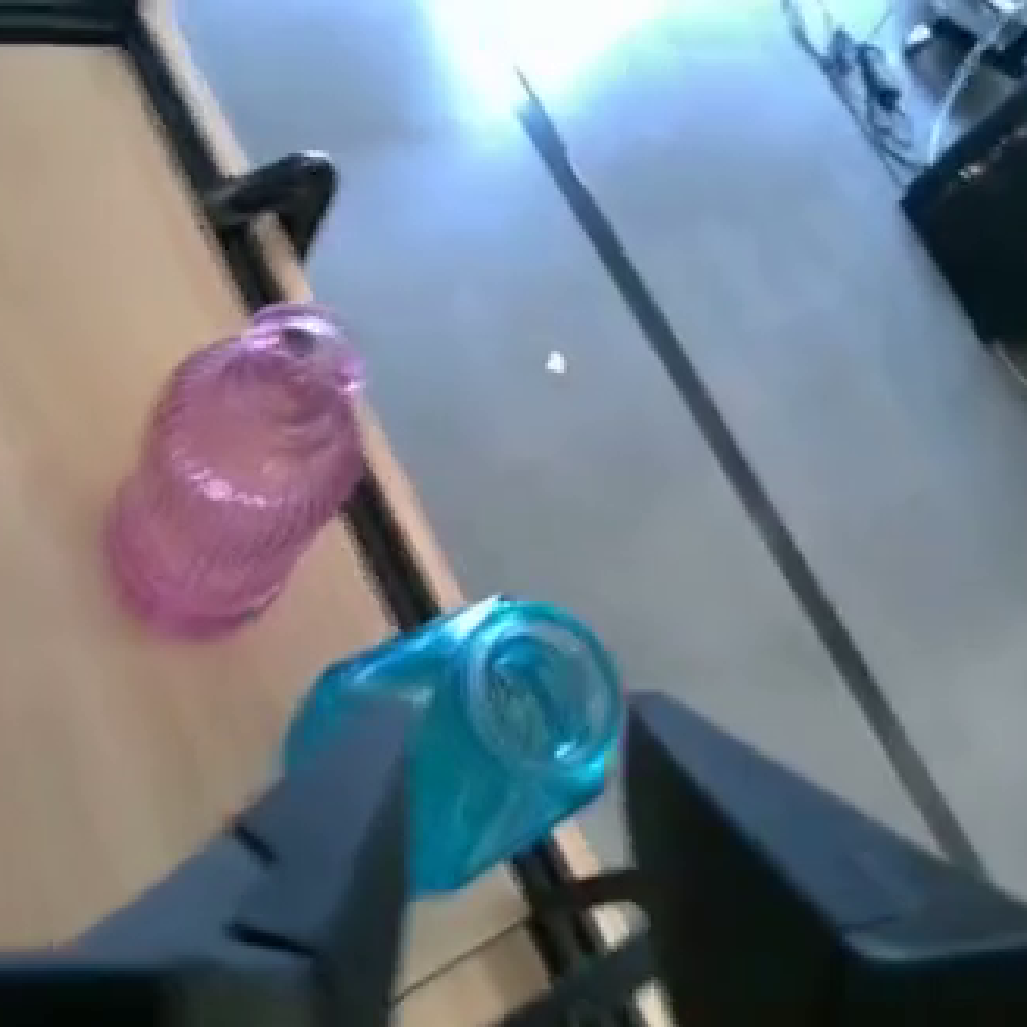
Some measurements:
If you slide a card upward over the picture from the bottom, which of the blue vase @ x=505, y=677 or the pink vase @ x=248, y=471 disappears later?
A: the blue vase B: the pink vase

B

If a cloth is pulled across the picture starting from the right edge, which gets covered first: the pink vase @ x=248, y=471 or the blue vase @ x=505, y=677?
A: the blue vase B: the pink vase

A

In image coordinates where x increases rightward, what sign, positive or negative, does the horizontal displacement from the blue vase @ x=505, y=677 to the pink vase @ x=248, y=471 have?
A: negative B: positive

A

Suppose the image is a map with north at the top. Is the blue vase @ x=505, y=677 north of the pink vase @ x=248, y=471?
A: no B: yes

A

